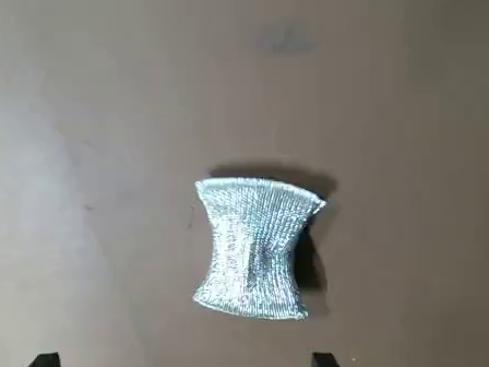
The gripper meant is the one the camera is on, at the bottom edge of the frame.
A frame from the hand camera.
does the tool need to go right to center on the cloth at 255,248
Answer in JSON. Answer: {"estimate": true}
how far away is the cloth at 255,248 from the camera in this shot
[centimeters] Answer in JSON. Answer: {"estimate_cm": 33.6}
